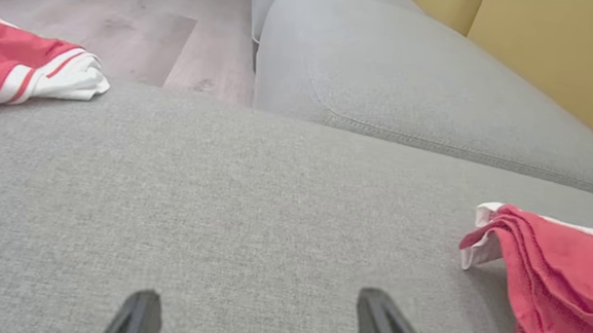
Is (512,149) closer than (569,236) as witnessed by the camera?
No

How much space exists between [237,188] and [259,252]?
0.062 m

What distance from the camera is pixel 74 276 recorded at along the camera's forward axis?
0.208 meters

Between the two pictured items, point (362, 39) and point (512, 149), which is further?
point (362, 39)

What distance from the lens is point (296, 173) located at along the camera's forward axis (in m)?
0.348

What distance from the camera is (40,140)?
300 mm

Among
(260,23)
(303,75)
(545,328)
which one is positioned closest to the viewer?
(545,328)

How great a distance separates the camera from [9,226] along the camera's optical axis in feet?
0.736

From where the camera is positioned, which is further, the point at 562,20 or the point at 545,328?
the point at 562,20

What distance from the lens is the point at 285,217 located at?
29.4cm

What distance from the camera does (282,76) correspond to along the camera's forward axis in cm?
90.3

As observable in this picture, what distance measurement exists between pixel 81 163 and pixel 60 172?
0.053ft

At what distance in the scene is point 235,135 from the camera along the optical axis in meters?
0.385

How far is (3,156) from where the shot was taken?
0.900ft

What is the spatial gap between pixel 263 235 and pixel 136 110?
0.171 meters

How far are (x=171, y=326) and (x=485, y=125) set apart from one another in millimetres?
625

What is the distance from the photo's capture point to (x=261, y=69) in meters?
1.225

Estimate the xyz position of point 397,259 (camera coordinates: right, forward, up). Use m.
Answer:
(0.057, 0.286, -0.053)

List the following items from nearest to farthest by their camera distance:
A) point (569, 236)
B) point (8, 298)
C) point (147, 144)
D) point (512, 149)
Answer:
point (8, 298) → point (569, 236) → point (147, 144) → point (512, 149)

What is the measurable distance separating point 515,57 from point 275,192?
1.240 metres

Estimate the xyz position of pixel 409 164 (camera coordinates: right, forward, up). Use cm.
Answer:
(9.3, 43.1, 0.0)

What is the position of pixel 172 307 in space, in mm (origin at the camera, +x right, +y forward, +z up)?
(-54, 208, -61)

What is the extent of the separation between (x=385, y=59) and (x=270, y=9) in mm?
869
